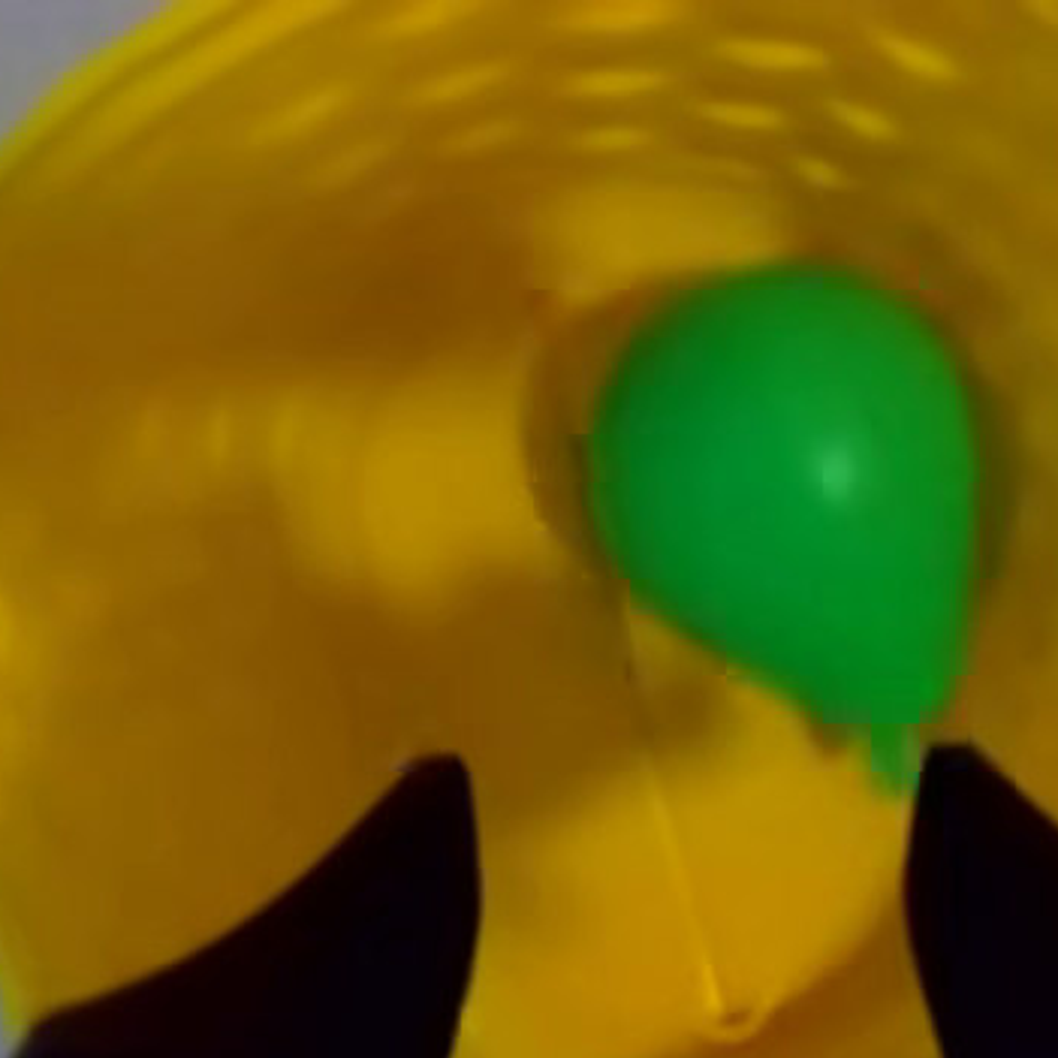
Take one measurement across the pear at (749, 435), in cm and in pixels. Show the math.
Physical size ≈ 7.3 cm
Edge pixels: (627, 344), (968, 598)
Size in the image = sqrt((968 - 627)^2 + (598 - 344)^2) = 425 px
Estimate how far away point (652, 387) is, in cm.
19.0
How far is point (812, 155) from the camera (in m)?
0.193
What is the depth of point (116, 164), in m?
0.137
